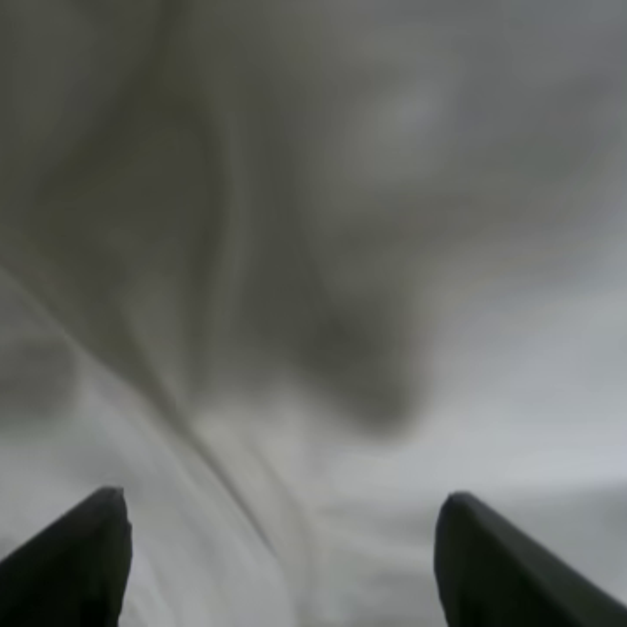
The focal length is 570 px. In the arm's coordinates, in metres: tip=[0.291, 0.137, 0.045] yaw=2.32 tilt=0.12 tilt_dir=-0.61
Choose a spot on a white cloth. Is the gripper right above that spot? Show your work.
White cloth: pixel (359, 255)
Where the gripper would land: (308, 353)
Error right in the image: about 0.012 m
Error up in the image: about 0.026 m
Image right, in the arm's axes = (cos(yaw), sin(yaw)) = (cos(2.32), sin(2.32)) = (-0.681, 0.732)
Image up, in the arm's axes = (-sin(yaw), cos(yaw)) = (-0.732, -0.681)
Move = error right * image right + error up * image up = 0.012 * (-0.681, 0.732) + 0.026 * (-0.732, -0.681) = (-0.027, -0.009) m
Target = tip + move = (0.291, 0.137) + (-0.027, -0.009) = (0.264, 0.128) m
Distance to move = sqrt((-0.027)^2 + (-0.009)^2) = 0.028 m
Lined up (within 0.02 m)? 0.028 >= 0.02, so no
